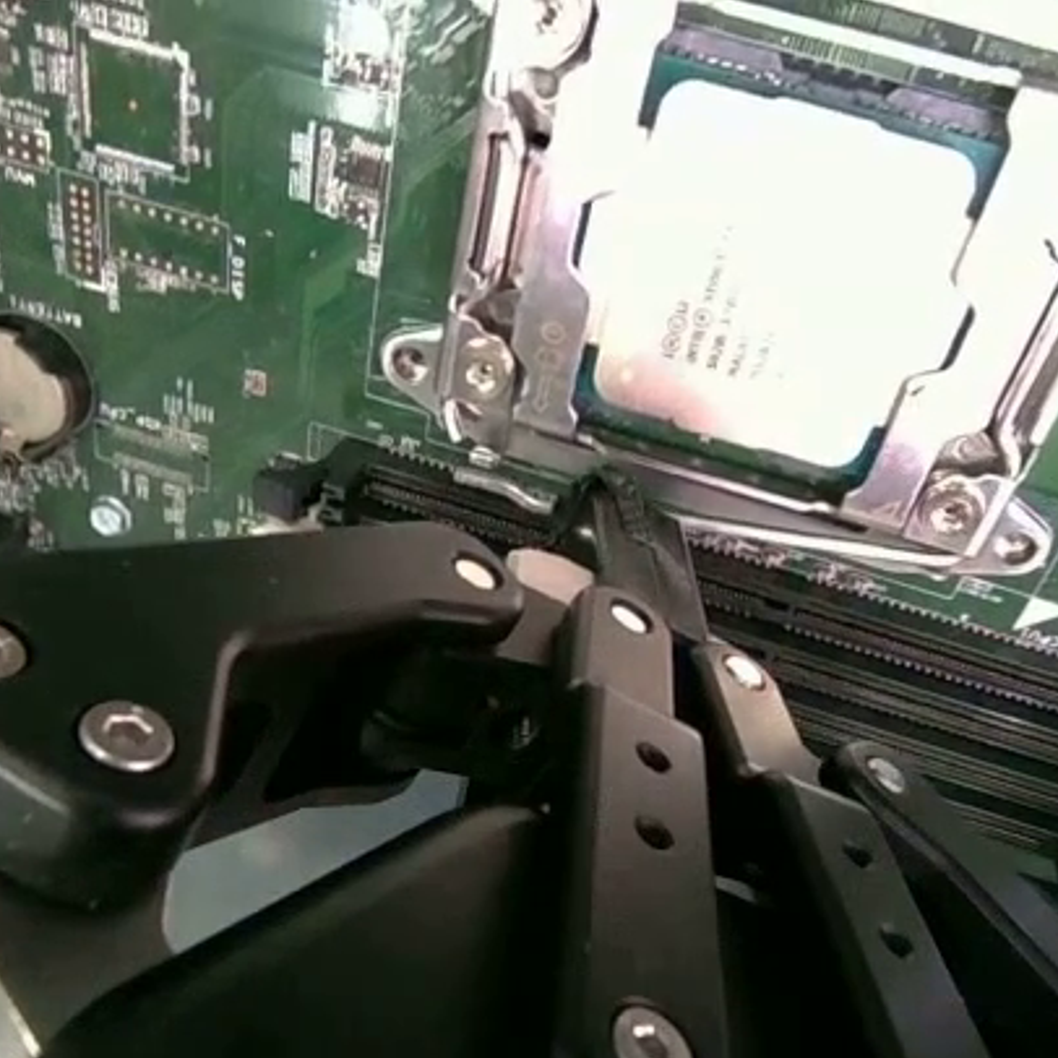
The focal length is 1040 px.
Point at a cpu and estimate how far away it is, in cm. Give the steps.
Position in the image: (809, 254)
Endpoints: (601, 216), (951, 336)
Size in the image = sqrt((951 - 601)**2 + (336 - 216)**2) = 370 px
Real size ~ 4.8 cm
Distance = focal length * real size / size in the image = 1040 * 4.8 / 370 = 13.5 cm
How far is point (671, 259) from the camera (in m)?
0.134
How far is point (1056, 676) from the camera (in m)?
0.161
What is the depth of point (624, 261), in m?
0.136
